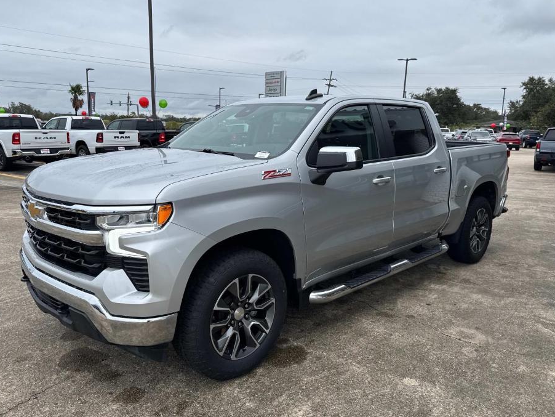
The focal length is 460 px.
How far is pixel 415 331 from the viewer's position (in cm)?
368

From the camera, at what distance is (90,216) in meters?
2.51

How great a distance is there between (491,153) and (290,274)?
333 cm

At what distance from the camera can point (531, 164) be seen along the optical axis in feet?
69.6

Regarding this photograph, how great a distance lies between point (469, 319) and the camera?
391cm

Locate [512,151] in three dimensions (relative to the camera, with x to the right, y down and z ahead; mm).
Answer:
(18097, -4412, 35953)

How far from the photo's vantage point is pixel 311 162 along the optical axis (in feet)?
10.6

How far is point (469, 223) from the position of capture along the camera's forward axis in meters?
5.08

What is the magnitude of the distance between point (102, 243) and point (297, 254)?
4.17 ft

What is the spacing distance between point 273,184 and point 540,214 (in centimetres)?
755

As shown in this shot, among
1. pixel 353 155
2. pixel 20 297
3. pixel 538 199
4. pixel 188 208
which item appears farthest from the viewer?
pixel 538 199

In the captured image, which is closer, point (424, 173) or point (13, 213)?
point (424, 173)

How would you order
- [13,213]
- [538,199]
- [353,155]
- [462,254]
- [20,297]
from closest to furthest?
[353,155] → [20,297] → [462,254] → [13,213] → [538,199]

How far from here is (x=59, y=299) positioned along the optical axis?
268cm

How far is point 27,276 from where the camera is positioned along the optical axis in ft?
9.97

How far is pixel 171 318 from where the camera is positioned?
8.26ft

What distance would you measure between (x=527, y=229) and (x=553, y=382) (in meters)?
4.91

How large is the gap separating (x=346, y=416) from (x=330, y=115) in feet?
6.72

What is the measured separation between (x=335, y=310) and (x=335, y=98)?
1800 mm

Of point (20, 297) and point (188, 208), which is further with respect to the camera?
point (20, 297)

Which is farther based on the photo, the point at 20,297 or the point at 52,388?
the point at 20,297

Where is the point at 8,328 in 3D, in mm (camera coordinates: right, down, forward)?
(-2101, 936, 3585)

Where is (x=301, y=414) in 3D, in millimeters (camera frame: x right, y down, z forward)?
(136, 1154, 2625)
